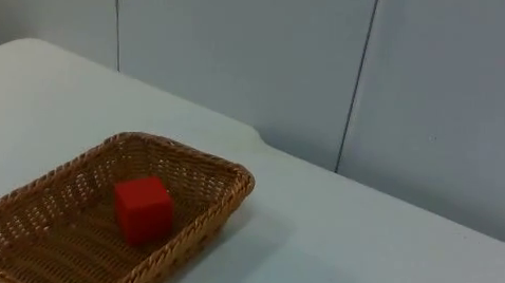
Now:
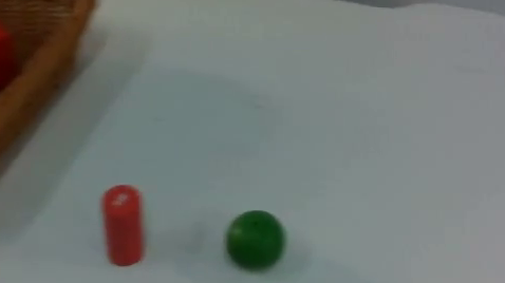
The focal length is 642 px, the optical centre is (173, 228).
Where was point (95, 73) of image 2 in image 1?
[237, 245]
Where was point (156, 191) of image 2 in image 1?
out of view
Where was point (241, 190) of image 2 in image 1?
out of view
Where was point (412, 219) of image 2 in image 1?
out of view
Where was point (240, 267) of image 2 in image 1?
out of view
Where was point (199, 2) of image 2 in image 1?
[342, 202]
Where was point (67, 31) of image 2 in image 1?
[225, 207]
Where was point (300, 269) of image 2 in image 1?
out of view
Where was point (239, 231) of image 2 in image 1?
out of view
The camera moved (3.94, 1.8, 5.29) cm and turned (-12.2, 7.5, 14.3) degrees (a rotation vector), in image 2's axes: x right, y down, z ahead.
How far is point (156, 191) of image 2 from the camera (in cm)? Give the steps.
Match in image 1: out of view, so can't triangulate
Estimated depth ≈ 53.0 cm
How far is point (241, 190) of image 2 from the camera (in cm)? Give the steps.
Match in image 1: out of view, so can't triangulate
Estimated depth ≈ 52.6 cm
